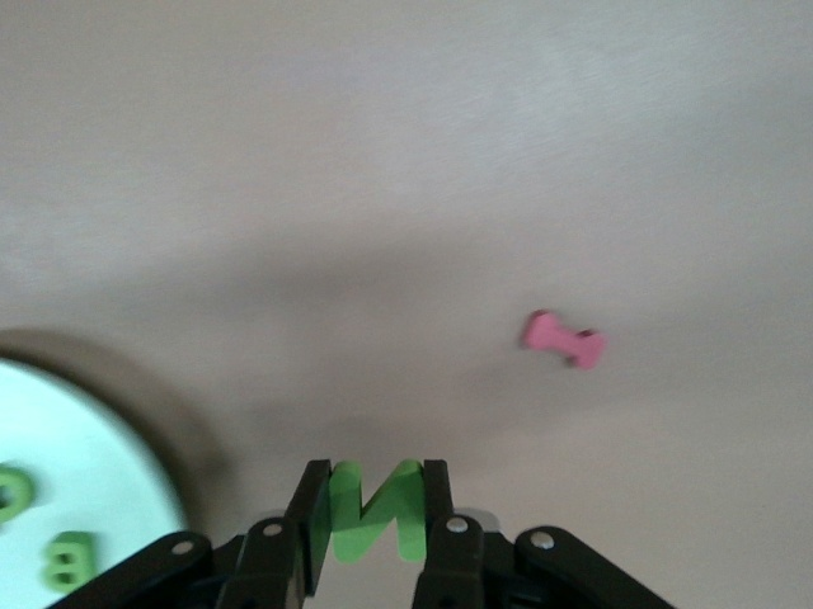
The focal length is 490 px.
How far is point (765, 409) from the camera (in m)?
0.223
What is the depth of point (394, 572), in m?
0.252
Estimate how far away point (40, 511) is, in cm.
24.2
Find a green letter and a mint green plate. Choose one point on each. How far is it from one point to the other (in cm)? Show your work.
Green letter: at (69, 570), depth ≈ 24.3 cm
Mint green plate: at (99, 481), depth ≈ 23.3 cm
Gap across the image ≈ 5.2 cm
Depth gap = 24.3 - 23.3 = 1.0 cm
Straight-line distance = √(gap across the image² + depth gap²) = √(5.2² + 1.0²) = 5.3 cm
